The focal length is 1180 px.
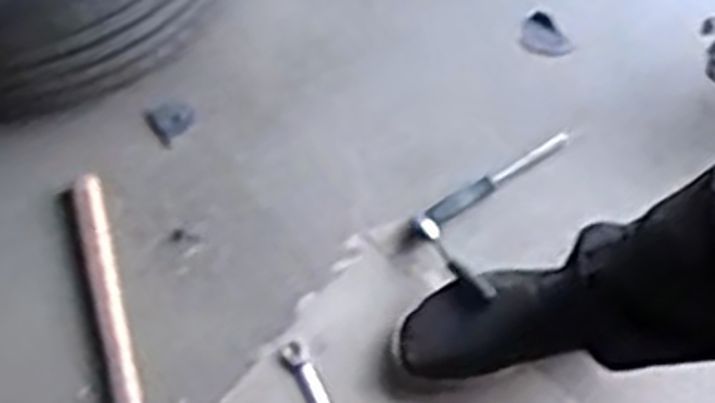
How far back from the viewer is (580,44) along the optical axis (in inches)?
54.90

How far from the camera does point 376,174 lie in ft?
4.42

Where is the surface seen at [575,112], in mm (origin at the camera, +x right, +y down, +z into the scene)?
(250, -103, 1343)

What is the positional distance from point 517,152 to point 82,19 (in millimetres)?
483

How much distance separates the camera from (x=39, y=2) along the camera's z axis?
1.24 meters

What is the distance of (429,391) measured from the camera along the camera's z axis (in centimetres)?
124.2

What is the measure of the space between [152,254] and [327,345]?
0.22 meters

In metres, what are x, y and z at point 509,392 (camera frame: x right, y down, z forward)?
(0.159, 0.201, 1.227)

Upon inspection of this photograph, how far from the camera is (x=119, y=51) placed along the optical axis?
52.32 inches

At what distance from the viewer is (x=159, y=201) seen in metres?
1.35

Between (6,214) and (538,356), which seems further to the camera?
(6,214)

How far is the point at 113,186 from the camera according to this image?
4.472ft

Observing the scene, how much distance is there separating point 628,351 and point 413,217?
335 millimetres

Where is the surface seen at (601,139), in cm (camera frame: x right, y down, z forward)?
(28.1, -7.2, 134.4)

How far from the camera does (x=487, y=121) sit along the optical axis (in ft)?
4.43

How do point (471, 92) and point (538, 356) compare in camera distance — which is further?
point (471, 92)

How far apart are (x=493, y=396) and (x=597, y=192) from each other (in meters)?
0.28

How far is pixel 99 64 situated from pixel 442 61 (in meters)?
0.39

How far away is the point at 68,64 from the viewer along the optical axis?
1310 millimetres

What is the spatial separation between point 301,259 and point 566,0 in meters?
0.48
